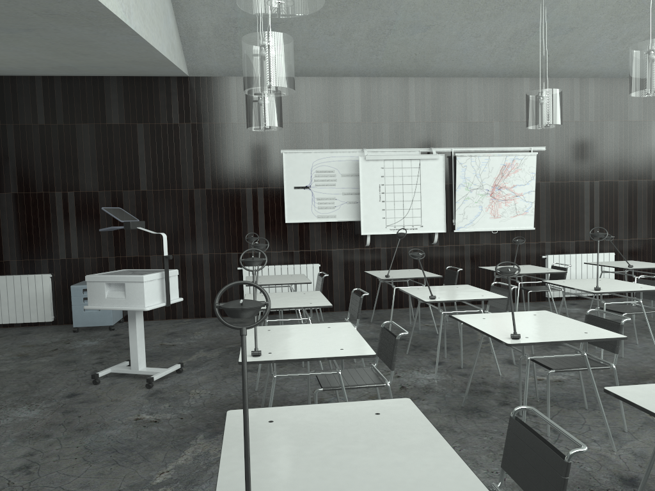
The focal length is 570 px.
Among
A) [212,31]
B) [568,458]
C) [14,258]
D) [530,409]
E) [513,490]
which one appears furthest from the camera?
[14,258]

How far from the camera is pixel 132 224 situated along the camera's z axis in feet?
15.4

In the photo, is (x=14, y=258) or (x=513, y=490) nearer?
(x=513, y=490)

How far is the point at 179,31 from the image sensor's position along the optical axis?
6623 mm

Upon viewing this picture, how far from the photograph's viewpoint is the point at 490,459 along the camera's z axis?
315cm

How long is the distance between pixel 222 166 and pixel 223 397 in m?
4.04

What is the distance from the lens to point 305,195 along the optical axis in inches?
306

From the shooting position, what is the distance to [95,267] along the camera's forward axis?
7501mm

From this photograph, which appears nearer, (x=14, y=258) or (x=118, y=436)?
(x=118, y=436)

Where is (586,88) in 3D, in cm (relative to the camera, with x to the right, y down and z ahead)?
(379, -229, 829)

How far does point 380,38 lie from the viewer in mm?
7027

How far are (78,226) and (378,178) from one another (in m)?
4.02

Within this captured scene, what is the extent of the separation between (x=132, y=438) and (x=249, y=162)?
4.74 m

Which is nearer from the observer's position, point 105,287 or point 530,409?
point 530,409

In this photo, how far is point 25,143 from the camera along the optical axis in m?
7.32

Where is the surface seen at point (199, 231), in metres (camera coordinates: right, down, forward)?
(-1.73, -0.19, 7.65)

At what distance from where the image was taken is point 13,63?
5.96 m

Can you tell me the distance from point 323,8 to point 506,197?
366 cm

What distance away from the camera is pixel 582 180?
8.32m

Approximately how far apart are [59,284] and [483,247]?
5.83 meters

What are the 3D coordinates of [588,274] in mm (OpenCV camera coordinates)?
(3826, 427, 8325)

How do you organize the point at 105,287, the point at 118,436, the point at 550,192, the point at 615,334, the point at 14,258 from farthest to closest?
the point at 550,192 → the point at 14,258 → the point at 105,287 → the point at 118,436 → the point at 615,334

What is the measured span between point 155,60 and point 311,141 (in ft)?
8.44
